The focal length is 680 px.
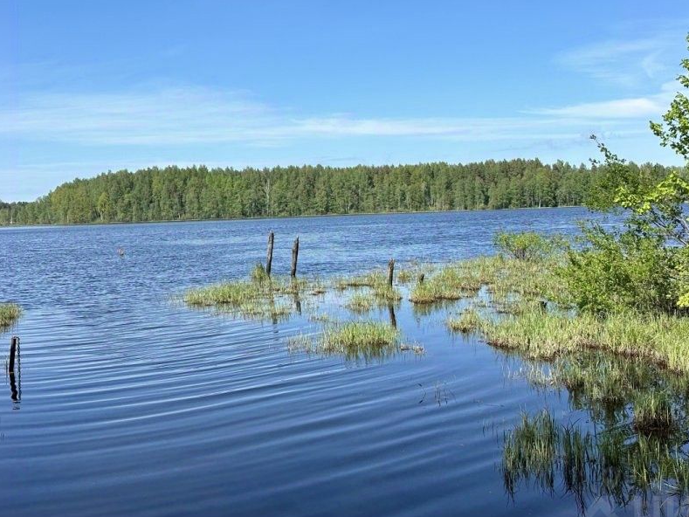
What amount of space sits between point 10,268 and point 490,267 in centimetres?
4043

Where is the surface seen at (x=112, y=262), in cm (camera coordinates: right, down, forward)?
(-2027, 31, 5892)

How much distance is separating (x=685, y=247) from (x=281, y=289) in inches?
818

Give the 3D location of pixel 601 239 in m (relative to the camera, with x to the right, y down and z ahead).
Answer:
(7.38, -0.57, 20.05)

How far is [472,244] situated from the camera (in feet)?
217

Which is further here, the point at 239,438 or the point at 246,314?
the point at 246,314

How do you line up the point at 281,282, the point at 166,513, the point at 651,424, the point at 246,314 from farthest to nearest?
the point at 281,282, the point at 246,314, the point at 651,424, the point at 166,513

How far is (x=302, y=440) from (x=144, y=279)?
112ft

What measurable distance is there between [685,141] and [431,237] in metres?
61.5

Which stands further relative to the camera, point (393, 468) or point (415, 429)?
point (415, 429)

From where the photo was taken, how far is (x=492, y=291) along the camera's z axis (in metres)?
30.5

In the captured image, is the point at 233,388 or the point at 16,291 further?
the point at 16,291

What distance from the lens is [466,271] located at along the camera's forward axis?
37500 mm

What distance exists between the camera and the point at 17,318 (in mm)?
28098

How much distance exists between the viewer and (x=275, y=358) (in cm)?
1847

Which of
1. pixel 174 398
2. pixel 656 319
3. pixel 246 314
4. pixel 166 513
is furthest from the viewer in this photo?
pixel 246 314

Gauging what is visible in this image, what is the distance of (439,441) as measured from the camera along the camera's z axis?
37.2 ft

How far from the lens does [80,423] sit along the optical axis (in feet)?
42.7

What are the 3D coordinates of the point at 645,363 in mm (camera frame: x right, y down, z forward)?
(6464, 2232, 15203)

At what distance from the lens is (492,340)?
1919 centimetres

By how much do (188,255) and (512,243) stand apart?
111 ft

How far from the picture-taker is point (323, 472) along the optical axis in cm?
1012

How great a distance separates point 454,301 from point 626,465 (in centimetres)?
1852
